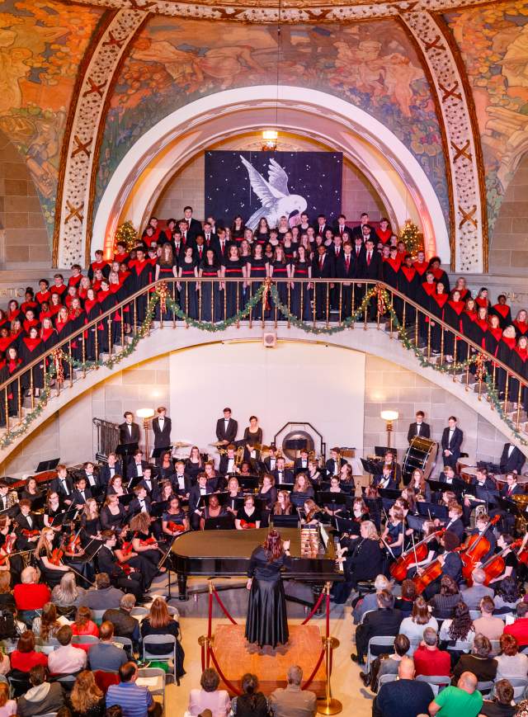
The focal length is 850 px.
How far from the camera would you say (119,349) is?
15.6m

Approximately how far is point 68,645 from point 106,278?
918cm

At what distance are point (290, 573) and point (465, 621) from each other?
87.9 inches

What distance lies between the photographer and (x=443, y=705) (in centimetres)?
756

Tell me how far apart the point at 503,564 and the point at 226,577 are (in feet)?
12.5

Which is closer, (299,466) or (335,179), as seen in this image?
(299,466)

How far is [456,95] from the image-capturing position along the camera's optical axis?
16062 mm

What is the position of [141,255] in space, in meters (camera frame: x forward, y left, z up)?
(15.97, 2.29, 1.93)

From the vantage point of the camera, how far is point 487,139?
16.5 meters

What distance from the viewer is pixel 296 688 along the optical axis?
7.86 m

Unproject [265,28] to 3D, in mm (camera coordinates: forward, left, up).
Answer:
(15438, -22, 5967)

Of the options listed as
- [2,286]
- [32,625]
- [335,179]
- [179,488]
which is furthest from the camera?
[335,179]

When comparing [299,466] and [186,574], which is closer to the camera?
[186,574]

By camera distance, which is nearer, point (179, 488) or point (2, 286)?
point (179, 488)

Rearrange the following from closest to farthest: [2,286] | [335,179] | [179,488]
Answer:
[179,488], [2,286], [335,179]

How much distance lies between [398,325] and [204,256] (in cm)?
382

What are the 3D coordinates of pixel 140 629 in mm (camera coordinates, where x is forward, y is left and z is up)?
(9453, 1366, -3005)

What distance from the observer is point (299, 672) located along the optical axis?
787 cm

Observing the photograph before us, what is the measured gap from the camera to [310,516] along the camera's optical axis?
12.2 metres

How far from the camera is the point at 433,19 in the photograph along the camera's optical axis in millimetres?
14625

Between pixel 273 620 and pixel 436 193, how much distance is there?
10.6m

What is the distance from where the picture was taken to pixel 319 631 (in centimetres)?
1056

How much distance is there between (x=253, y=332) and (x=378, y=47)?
5.72 metres
